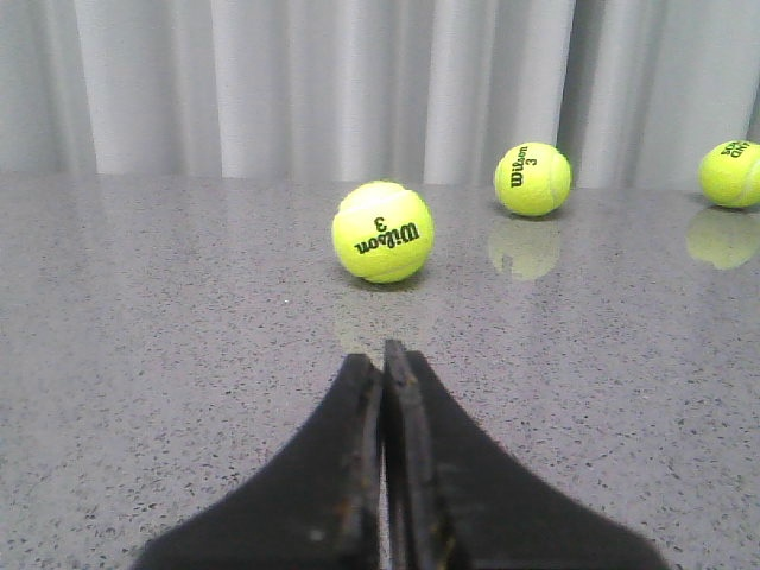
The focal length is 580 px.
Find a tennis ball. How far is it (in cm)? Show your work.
Location: (384, 230)
Endpoints: (338, 210), (427, 255)
Span in the image = √((427 - 338)² + (255 - 210)²) = 100 px
Physical span ≈ 6.5 cm
Depth = focal length · physical span / span in the image = 580 · 6.5 / 100 = 37.7 cm
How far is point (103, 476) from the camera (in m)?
0.224
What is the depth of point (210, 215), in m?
0.532
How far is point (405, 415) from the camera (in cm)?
9.3
